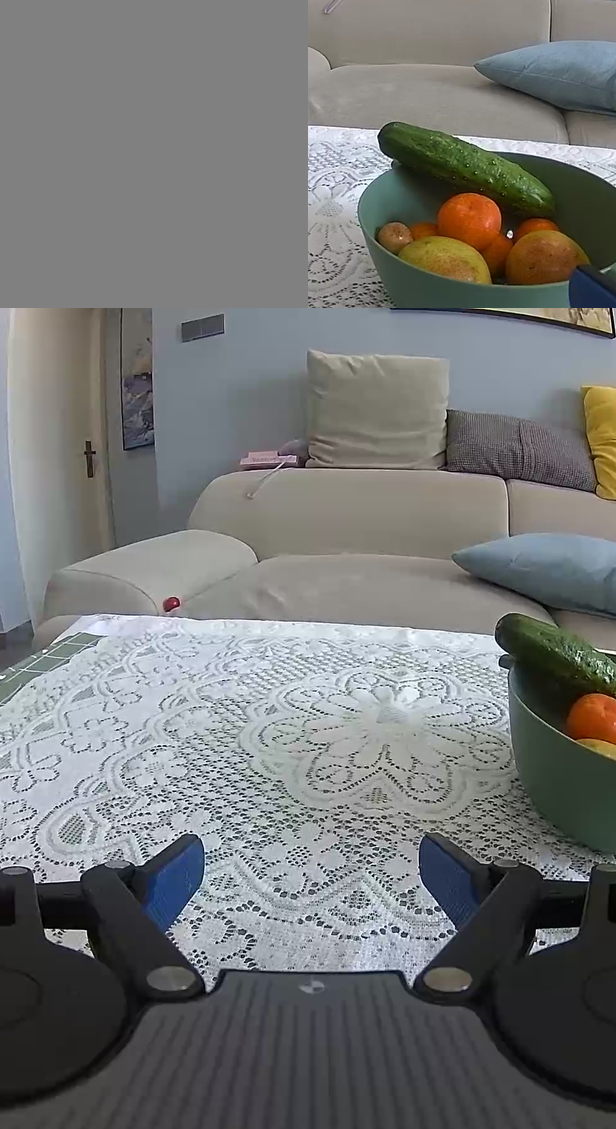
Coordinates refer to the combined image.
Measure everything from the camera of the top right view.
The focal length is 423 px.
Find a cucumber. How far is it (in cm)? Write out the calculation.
Pixel: (464, 168)
Opposite edges: (379, 132), (555, 204)
Size in the image = sqrt((555 - 379)^2 + (204 - 132)^2) = 190 px
Real size ≈ 15.9 cm
Distance = focal length * real size / size in the image = 423 * 15.9 / 190 = 35.4 cm
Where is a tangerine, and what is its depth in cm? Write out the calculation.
Pixel: (469, 219)
Opposite edges: (440, 206), (500, 232)
Size in the image = sqrt((500 - 440)^2 + (232 - 206)^2) = 65 px
Real size ≈ 4.8 cm
Distance = focal length * real size / size in the image = 423 * 4.8 / 65 = 31.2 cm
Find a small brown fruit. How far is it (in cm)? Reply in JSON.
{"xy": [395, 235], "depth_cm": 30.0}
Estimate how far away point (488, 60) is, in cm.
91.9
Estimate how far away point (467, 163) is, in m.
0.33
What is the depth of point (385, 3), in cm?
138.6
